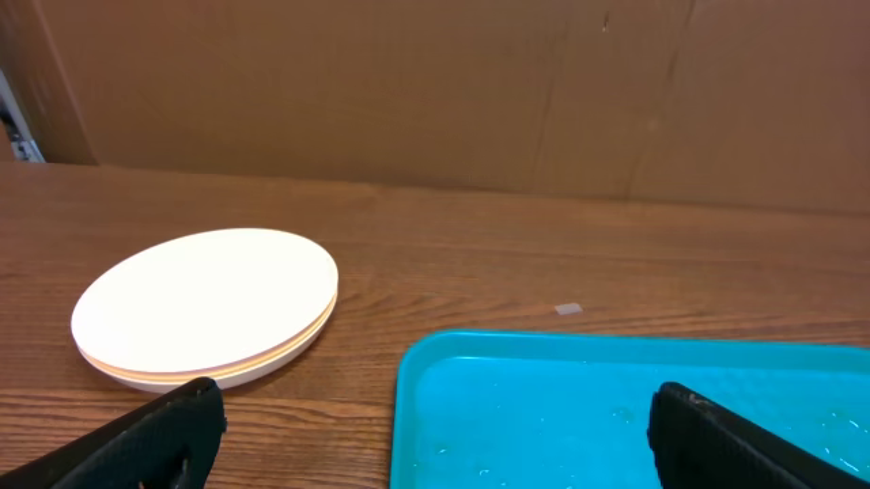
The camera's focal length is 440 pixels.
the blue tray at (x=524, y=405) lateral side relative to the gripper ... right
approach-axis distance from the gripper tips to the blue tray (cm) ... 15.2
